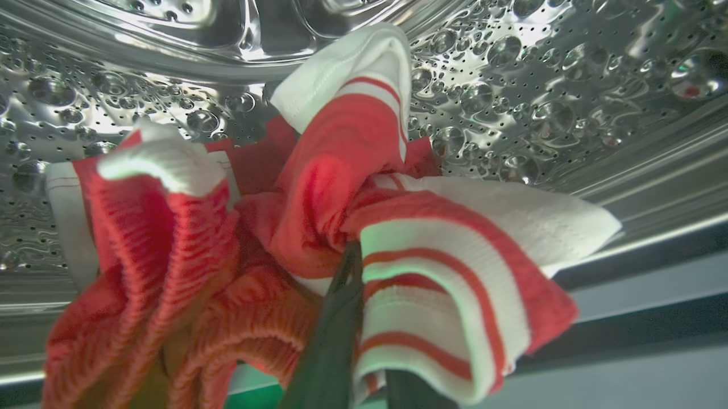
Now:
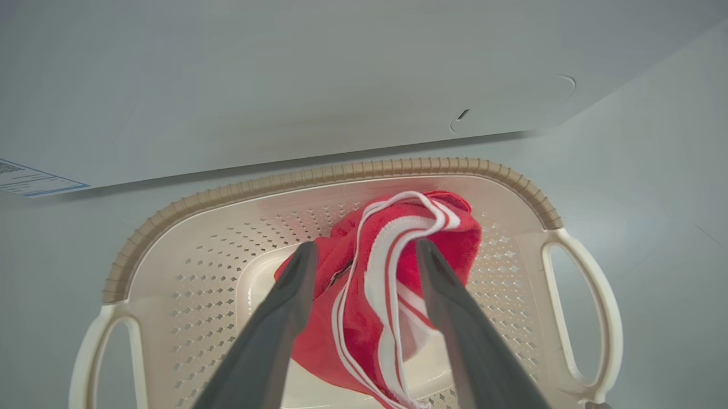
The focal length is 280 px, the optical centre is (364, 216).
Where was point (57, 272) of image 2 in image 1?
out of view
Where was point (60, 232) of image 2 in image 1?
out of view
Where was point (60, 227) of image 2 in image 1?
out of view
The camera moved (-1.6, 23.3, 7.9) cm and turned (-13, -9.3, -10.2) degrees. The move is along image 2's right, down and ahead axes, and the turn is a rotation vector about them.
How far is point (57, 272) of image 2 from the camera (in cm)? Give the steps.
In image 1: out of view, so can't triangulate
Estimated depth ≈ 22.3 cm
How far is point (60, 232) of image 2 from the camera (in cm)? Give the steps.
In image 1: out of view, so can't triangulate
Estimated depth ≈ 22.6 cm
